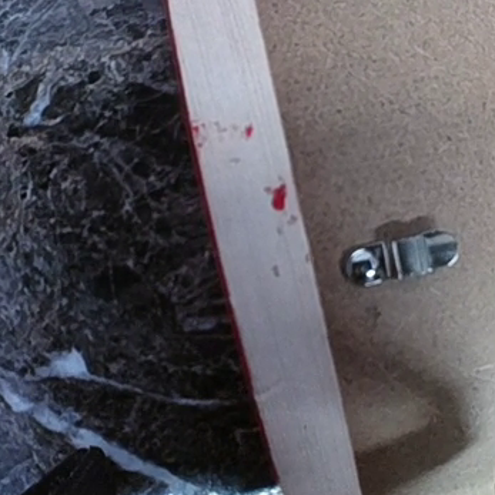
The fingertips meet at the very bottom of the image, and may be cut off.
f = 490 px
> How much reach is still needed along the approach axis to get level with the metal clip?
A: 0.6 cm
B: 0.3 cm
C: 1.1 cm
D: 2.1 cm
D: 2.1 cm
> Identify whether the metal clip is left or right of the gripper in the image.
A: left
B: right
B: right
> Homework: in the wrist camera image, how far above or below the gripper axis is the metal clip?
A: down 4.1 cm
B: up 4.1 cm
B: up 4.1 cm
